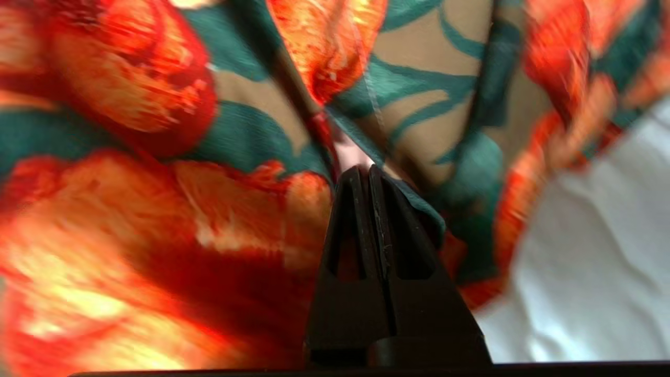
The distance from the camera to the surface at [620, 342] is 18.0 cm.
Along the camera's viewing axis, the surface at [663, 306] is 18.5 cm out.
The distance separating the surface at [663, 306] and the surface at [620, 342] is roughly 3.3 cm.
